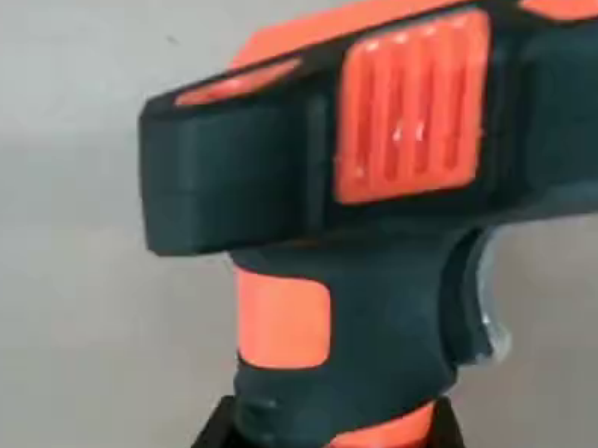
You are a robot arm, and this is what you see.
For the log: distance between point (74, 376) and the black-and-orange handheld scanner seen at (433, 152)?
187 mm.

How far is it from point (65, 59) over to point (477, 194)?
168 mm.

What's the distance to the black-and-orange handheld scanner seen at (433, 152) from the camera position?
82 mm.

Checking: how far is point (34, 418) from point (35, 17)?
144 mm.

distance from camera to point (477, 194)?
82 mm.

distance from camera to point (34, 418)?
231 mm.

